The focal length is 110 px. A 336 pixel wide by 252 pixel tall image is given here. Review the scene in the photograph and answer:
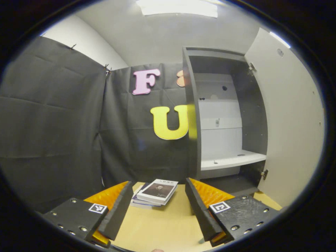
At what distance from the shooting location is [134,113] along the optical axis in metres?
1.026

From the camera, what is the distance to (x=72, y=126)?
2.151ft

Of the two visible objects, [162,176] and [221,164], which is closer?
[221,164]

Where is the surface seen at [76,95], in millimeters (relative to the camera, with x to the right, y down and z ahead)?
(-785, -311, 695)

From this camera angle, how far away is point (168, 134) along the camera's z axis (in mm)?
967

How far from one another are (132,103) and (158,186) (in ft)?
2.860

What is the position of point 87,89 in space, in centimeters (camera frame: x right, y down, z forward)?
(-77.0, -40.9, 82.8)

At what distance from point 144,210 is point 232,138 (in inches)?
30.63

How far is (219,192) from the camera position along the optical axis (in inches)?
3.85

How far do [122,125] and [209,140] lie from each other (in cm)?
78.1

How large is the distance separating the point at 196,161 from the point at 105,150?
0.909 metres

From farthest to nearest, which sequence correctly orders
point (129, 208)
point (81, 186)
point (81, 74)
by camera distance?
1. point (81, 74)
2. point (81, 186)
3. point (129, 208)

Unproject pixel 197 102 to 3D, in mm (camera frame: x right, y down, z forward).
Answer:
(119, -106, 425)

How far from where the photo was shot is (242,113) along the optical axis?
664 mm

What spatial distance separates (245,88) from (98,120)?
1.298 m

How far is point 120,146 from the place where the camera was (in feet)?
3.200

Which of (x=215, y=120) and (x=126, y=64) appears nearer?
(x=215, y=120)

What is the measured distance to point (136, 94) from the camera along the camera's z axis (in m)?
1.060

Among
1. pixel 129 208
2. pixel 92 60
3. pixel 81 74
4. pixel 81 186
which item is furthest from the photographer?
pixel 92 60

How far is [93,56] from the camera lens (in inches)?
44.21

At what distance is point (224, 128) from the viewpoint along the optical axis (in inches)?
27.46

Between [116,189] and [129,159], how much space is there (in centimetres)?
96.4
